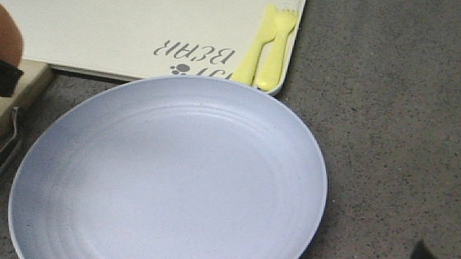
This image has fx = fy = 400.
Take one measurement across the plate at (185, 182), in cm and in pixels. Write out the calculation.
Actual size ≈ 21.9 cm
Opposite edges: (23, 160), (313, 234)
Size in pixels = √((313 − 23)² + (234 − 160)²) = 299 px
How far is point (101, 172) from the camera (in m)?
0.336
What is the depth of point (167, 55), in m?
0.431
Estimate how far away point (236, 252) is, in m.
0.292
